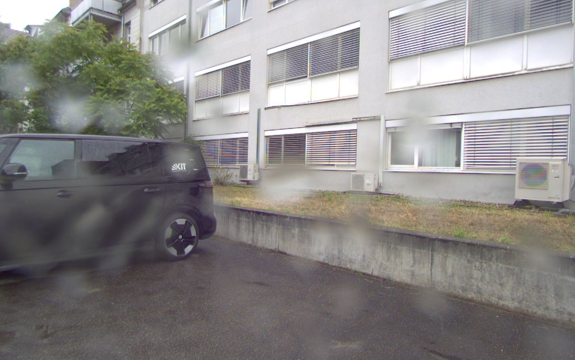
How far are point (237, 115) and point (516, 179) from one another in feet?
34.6

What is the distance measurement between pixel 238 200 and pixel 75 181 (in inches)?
151

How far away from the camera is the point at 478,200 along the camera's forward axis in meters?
9.61

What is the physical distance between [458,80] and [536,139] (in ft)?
7.25

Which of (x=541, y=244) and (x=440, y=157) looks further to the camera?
(x=440, y=157)

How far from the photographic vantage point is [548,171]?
8462 millimetres

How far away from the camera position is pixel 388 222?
5.87 m

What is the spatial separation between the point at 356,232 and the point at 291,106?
9.01 meters

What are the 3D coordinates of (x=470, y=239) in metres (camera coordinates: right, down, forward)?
(2.13, 0.66, 4.74)

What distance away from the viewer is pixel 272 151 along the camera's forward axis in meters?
14.9

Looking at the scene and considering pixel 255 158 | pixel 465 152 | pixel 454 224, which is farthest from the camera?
pixel 255 158

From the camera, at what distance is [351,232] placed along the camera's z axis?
18.9 feet

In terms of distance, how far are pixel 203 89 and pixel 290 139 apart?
6.21m

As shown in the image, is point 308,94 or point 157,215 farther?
point 308,94

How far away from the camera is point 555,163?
841 centimetres

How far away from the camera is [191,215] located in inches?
252

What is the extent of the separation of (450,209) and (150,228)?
17.6 feet

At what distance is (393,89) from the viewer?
445 inches

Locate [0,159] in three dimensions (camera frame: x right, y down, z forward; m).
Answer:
(-3.43, -0.24, 4.36)

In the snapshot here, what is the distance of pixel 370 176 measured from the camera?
11.4 m

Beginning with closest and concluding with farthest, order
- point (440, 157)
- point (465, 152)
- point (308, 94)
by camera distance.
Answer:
point (465, 152), point (440, 157), point (308, 94)

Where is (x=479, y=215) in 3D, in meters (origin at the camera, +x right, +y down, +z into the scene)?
(3.21, 0.56, 6.82)

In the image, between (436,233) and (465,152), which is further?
(465,152)
